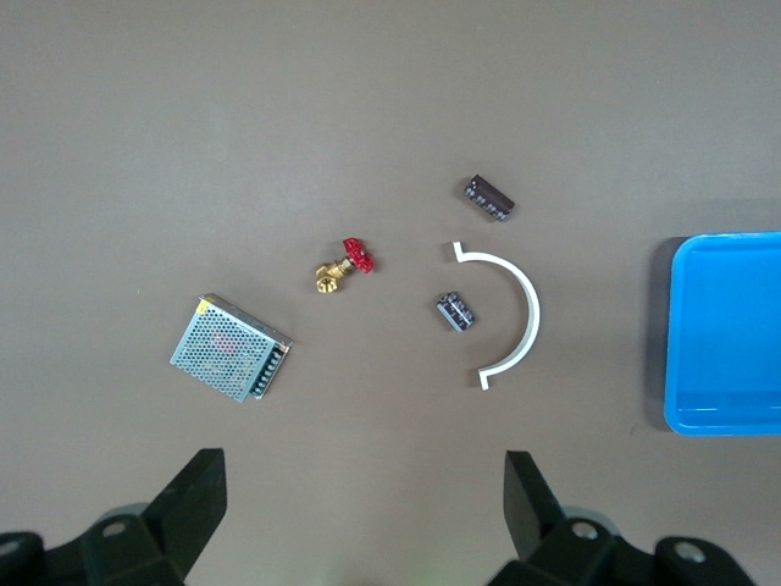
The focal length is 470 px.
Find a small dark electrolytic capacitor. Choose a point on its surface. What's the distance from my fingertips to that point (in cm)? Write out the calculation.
Where the fingertips would meet: pixel (364, 477), depth ≈ 16.4 cm
Small dark electrolytic capacitor: pixel (457, 310), depth ≈ 60.8 cm
Forward = object depth − fingertip depth = 60.8 − 16.4 = 44.4 cm
Right of the fingertips ≈ 9.1 cm
Down from the fingertips ≈ -4.6 cm
Straight-line distance = √(forward² + right² + down²) = √(44.4² + 9.1² + (-4.6)²) = 45.6 cm
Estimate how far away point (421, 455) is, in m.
0.67
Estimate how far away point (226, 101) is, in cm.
60.2
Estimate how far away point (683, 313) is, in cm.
62.3
